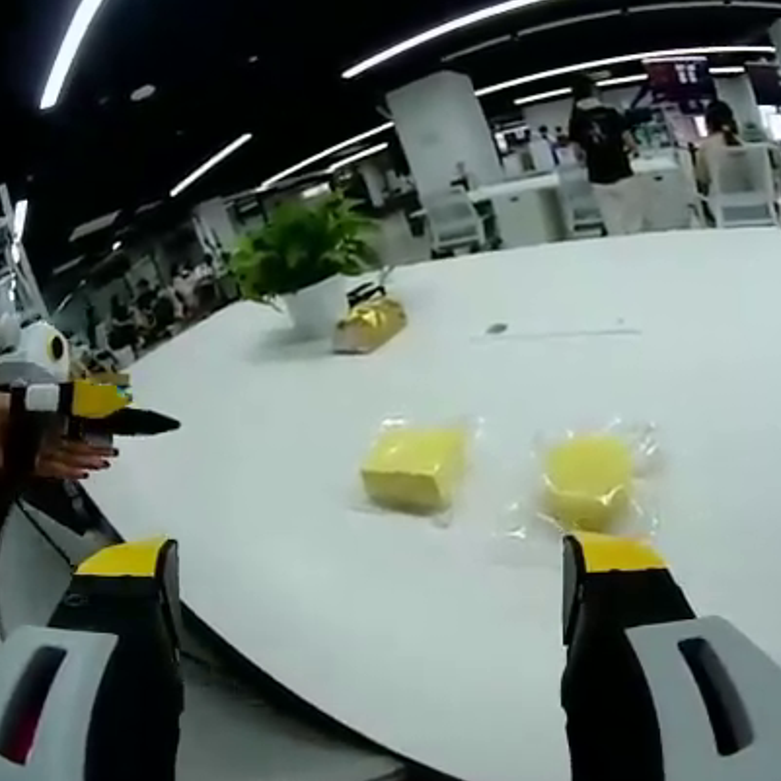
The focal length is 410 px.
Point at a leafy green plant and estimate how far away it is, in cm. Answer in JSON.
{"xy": [308, 244], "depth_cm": 87.4}
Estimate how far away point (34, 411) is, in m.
0.259
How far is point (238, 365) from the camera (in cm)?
102.3
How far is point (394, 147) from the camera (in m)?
5.035
